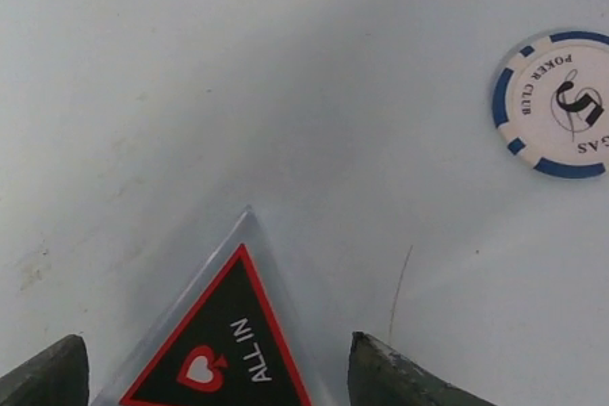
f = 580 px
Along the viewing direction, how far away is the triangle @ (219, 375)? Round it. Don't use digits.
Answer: fifteen centimetres
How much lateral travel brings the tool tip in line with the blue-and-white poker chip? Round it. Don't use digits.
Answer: nine centimetres right
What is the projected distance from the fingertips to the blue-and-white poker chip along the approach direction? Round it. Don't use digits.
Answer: five centimetres
